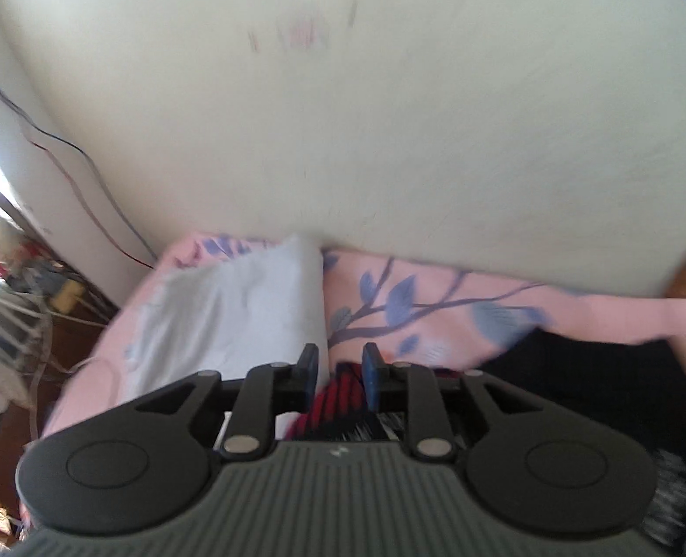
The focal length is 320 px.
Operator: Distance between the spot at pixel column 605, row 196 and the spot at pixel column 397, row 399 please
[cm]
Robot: 17.4 cm.
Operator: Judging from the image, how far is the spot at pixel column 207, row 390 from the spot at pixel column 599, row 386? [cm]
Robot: 19.4 cm.
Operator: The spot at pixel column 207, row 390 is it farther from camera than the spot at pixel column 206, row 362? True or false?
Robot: False.
